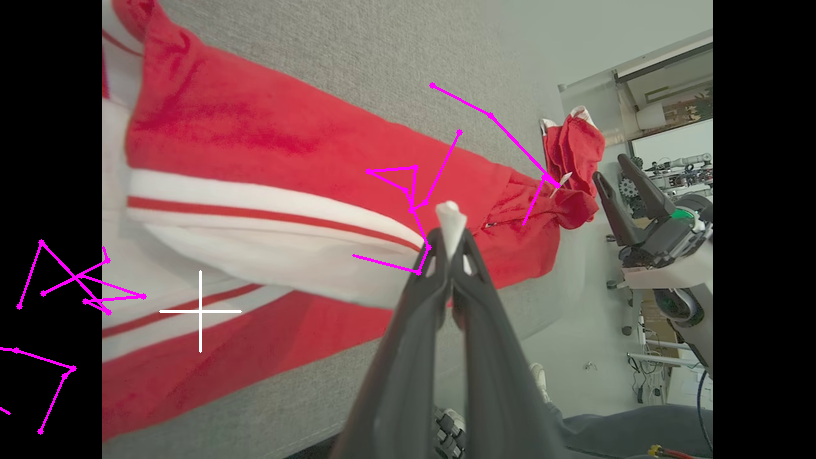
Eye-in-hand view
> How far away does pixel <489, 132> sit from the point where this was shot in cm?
31.8
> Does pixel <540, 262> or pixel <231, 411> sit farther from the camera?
pixel <540, 262>
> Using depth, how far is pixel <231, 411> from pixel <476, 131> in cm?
27.9
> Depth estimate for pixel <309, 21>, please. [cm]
18.2
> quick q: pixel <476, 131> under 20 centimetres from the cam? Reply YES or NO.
NO
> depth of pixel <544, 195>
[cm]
34.6
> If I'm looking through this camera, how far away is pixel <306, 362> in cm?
17.3
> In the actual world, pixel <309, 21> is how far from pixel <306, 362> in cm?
19.5
